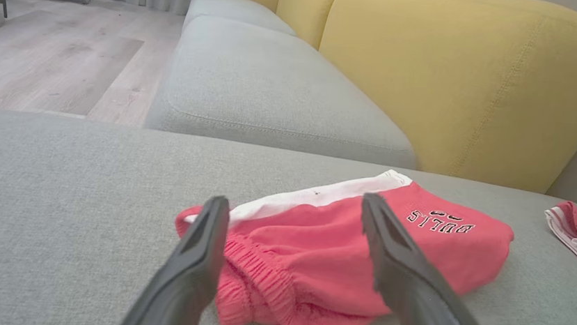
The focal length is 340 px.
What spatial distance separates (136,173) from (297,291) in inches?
8.54

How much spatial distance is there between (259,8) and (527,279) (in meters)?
2.27

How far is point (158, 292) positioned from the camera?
7.0cm

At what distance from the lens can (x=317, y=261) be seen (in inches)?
7.97

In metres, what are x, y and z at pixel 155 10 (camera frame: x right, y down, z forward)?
(-1.301, -1.491, 3.379)

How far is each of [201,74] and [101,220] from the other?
516 millimetres

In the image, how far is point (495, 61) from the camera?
0.65 m

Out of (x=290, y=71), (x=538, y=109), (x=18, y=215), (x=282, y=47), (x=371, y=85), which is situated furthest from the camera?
(x=282, y=47)

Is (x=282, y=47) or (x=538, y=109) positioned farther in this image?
(x=282, y=47)

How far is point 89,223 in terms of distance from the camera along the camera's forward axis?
0.849ft

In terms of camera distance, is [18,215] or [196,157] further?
[196,157]

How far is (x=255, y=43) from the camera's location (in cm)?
107.9

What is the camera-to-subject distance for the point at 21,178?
0.948ft

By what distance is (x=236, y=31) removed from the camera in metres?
1.21

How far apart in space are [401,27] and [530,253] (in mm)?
769

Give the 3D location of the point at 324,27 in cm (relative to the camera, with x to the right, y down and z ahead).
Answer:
(17.5, -64.9, 166.0)

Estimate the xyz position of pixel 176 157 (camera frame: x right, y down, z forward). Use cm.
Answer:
(-12.3, -0.5, 37.7)

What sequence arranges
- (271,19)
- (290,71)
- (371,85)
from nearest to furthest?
(290,71) → (371,85) → (271,19)

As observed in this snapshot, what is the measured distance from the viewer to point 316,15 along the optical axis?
1689 mm

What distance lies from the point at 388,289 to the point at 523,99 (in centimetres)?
71.1

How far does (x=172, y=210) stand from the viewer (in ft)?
0.96

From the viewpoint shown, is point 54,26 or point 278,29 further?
point 54,26

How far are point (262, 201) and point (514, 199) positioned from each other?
454 mm
